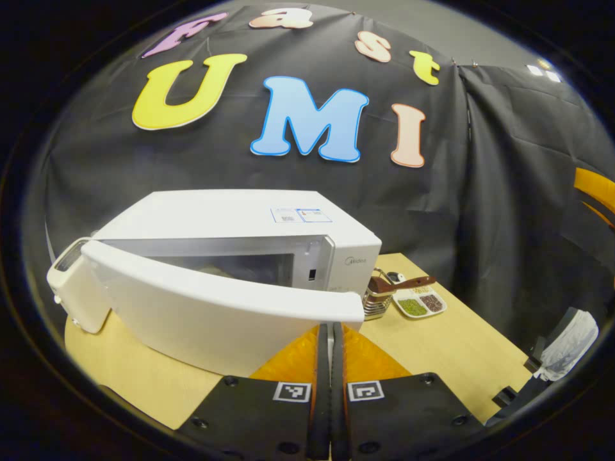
which of the surface at (355, 324) and the pale wood-grain table at pixel (448, 346) does the camera see from farther away Probably the pale wood-grain table at pixel (448, 346).
Report the depth value at the boxy white microwave oven at pixel (224, 218). The boxy white microwave oven at pixel (224, 218) sits about 29.4 cm away.
checking depth order, the surface at (271, 330) or the surface at (292, 168) nearer the camera? The surface at (271, 330), I think.
